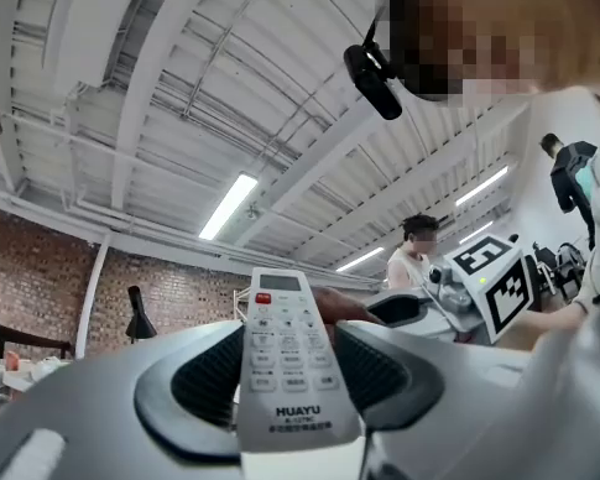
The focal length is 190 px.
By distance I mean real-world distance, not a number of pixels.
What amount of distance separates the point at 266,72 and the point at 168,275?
2.94m

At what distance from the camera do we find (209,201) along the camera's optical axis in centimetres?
250.8

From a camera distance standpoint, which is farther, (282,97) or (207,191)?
(207,191)

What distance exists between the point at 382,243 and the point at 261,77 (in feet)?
14.18

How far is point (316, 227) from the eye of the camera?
11.904 feet

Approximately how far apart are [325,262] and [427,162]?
11.604 feet

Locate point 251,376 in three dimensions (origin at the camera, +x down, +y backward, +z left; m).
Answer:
(0.061, -0.072, 0.020)

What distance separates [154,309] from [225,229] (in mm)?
1706

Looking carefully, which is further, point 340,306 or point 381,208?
point 381,208

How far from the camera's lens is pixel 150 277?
2235 mm

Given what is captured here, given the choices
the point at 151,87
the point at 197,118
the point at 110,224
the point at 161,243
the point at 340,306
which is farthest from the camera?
the point at 161,243

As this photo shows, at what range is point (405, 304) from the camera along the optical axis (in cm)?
20.9

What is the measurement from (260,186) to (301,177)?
67.8 centimetres

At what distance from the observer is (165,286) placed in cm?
234.4

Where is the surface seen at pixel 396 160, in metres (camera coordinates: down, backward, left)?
(-1.165, -2.515, -1.447)

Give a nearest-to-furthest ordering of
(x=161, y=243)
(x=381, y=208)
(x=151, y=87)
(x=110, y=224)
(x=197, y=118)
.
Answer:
(x=151, y=87) → (x=197, y=118) → (x=110, y=224) → (x=161, y=243) → (x=381, y=208)

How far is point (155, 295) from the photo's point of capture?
218.1cm

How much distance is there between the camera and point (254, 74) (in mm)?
1328

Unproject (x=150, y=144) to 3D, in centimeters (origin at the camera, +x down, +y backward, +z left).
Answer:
(-107.4, -157.5, 166.4)

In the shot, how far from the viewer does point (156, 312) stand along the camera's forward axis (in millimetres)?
2092

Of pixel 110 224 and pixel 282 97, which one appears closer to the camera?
pixel 282 97

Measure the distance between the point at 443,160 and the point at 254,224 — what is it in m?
3.00

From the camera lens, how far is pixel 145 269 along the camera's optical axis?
223.1cm
